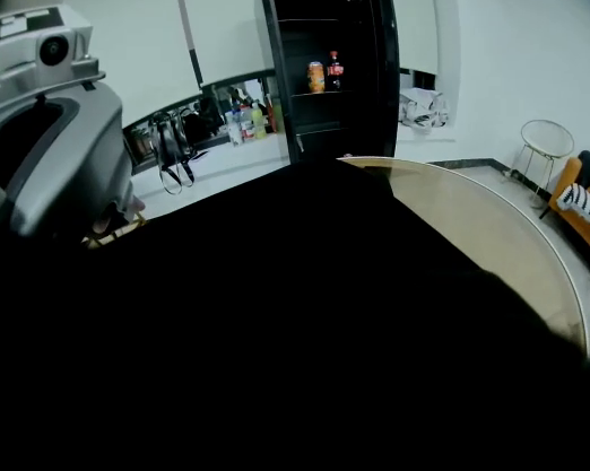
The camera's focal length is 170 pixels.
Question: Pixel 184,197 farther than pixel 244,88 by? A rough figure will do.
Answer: Just about 8 inches.

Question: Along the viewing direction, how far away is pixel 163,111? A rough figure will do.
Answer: 29 inches.

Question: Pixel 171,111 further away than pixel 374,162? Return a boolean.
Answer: True

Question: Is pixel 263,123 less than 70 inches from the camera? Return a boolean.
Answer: True

